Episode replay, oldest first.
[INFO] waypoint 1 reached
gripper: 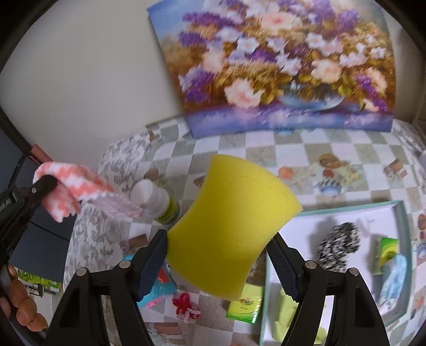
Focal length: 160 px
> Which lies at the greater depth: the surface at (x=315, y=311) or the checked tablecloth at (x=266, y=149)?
The checked tablecloth at (x=266, y=149).
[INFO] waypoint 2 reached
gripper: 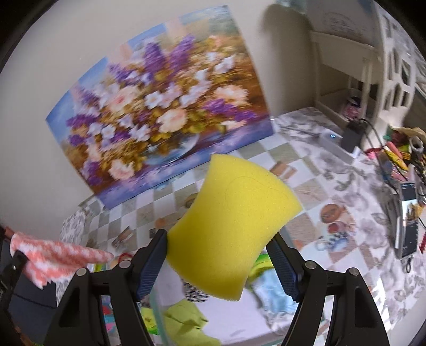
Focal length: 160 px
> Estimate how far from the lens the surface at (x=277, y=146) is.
40 centimetres.
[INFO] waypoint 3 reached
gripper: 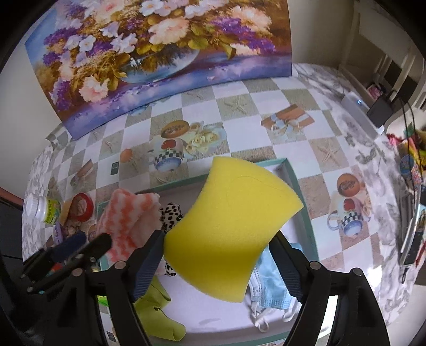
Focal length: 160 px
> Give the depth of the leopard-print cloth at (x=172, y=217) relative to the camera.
18 centimetres.
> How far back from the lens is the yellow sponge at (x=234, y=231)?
10 centimetres.
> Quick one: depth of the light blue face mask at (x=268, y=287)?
15 centimetres.
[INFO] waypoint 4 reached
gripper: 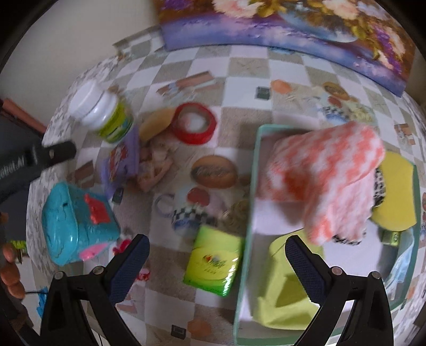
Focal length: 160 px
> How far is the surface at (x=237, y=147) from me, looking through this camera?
19 centimetres.
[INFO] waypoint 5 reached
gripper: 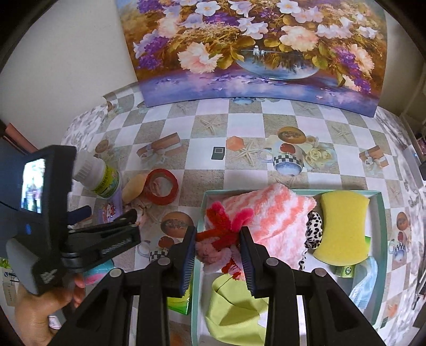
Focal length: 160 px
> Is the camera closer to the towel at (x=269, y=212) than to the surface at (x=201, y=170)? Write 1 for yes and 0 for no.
1
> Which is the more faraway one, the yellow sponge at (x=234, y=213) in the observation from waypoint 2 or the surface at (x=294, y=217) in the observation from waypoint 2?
The surface at (x=294, y=217) in the observation from waypoint 2.
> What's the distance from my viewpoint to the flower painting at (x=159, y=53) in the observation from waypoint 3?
22 centimetres.
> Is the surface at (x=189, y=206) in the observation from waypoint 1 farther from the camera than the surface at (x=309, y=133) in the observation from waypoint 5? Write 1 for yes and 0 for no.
1
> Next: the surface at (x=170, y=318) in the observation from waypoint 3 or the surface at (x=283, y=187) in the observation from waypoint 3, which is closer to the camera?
The surface at (x=283, y=187) in the observation from waypoint 3.
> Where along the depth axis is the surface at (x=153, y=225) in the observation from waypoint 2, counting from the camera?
39 centimetres.
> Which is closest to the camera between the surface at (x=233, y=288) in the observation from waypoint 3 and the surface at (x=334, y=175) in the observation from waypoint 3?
The surface at (x=233, y=288) in the observation from waypoint 3.
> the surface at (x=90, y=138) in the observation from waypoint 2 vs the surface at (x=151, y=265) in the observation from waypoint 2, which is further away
The surface at (x=90, y=138) in the observation from waypoint 2.
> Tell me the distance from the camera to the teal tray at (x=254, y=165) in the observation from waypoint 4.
15 centimetres.
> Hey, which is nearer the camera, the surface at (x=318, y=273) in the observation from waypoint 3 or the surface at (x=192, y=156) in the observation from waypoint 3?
The surface at (x=318, y=273) in the observation from waypoint 3.
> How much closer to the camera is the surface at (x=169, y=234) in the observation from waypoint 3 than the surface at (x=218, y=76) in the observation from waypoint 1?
19 centimetres.
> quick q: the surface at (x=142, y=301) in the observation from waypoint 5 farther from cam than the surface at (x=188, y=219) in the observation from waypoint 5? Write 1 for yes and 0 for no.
0
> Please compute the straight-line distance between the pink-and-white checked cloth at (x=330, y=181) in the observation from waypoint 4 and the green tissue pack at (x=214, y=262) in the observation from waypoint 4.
12 centimetres.
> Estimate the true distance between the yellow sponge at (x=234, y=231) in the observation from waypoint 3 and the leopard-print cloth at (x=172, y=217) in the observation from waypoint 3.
10 centimetres.
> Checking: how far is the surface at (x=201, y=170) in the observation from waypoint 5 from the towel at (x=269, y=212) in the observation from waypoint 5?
15 centimetres.
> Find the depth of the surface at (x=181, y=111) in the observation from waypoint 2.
36 centimetres.
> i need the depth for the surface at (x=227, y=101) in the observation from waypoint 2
37 centimetres.
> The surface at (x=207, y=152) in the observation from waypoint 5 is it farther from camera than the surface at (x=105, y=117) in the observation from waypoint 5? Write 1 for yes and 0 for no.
0
